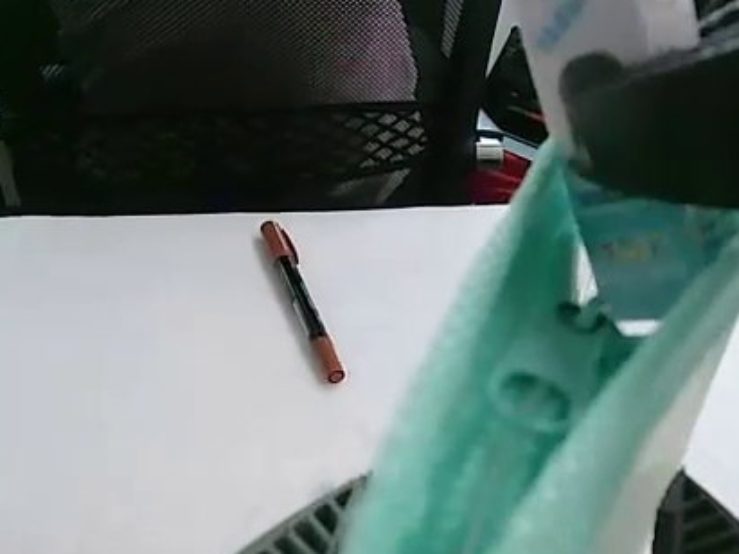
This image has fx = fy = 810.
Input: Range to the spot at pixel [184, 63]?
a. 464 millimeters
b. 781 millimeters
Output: b. 781 millimeters
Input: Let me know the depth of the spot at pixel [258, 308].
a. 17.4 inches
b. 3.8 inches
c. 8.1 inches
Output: a. 17.4 inches
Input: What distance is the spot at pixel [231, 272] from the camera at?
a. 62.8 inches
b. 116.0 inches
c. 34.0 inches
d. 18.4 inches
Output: d. 18.4 inches
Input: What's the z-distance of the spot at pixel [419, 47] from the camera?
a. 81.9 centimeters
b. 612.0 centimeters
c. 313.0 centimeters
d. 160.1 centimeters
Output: a. 81.9 centimeters
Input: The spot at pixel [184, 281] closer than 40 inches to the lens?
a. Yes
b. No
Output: a. Yes
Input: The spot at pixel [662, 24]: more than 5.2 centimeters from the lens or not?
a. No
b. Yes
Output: b. Yes
